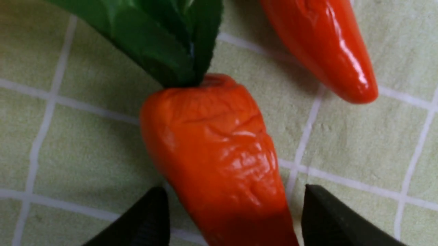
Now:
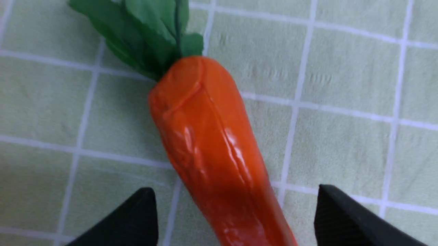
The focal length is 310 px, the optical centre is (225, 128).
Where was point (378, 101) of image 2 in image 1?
out of view
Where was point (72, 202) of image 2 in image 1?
out of view
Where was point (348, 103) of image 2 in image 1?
out of view
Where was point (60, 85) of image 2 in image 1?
out of view
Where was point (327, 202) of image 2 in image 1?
on the gripper
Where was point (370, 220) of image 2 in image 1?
on the gripper
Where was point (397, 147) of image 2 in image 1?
out of view
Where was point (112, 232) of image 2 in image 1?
on the gripper
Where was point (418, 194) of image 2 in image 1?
out of view
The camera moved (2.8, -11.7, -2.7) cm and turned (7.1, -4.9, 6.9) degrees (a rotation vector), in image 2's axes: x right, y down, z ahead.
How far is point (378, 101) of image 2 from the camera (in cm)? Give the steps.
Match in image 1: out of view, so can't triangulate
Estimated depth ≈ 15.9 cm
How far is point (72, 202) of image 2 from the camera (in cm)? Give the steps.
Match in image 1: out of view, so can't triangulate
Estimated depth ≈ 14.7 cm
